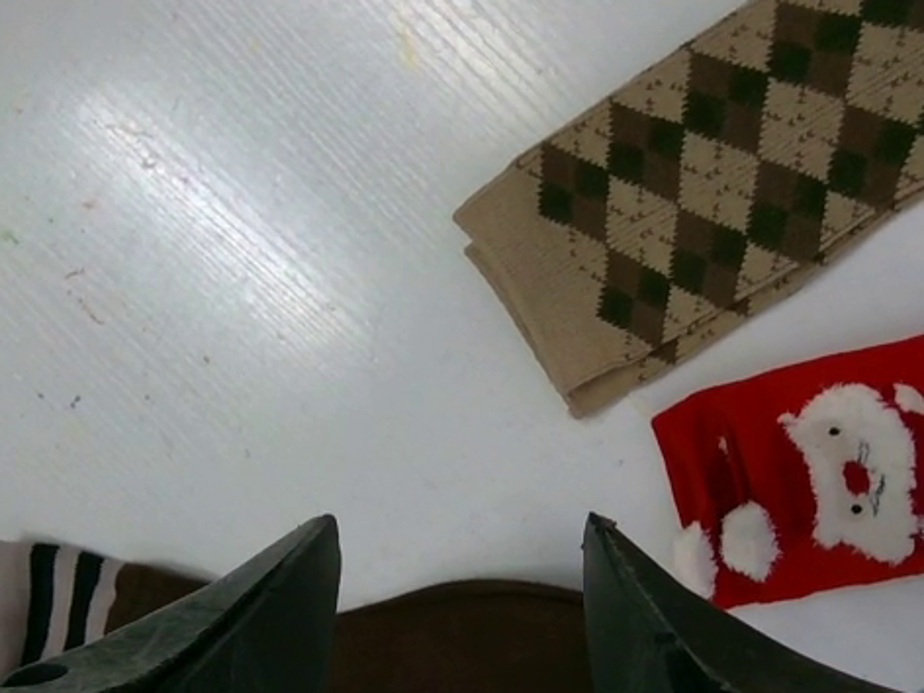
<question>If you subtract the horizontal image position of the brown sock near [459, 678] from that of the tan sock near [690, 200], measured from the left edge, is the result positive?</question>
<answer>yes</answer>
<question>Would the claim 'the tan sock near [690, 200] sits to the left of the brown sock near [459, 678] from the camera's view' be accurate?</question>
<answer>no</answer>
